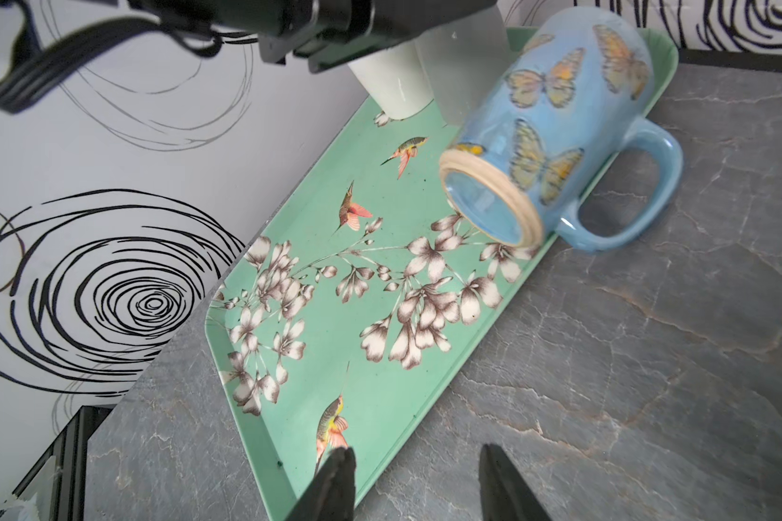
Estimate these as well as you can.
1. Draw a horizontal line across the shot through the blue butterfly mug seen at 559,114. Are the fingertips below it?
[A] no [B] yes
B
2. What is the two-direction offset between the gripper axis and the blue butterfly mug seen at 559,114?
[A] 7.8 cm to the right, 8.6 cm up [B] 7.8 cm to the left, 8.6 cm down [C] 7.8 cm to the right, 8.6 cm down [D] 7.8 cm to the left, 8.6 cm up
A
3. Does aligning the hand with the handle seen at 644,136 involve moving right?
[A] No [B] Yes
B
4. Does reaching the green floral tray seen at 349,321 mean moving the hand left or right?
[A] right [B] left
B
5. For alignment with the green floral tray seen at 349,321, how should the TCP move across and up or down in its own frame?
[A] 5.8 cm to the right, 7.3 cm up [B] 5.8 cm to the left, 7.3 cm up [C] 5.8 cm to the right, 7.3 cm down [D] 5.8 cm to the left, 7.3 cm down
D
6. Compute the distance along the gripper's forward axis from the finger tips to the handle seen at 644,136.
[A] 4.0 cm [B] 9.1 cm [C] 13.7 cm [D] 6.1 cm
C
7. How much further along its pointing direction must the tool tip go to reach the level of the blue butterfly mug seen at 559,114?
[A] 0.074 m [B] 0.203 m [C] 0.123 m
C
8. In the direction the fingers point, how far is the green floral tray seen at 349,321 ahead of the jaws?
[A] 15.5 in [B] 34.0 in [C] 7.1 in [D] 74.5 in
C
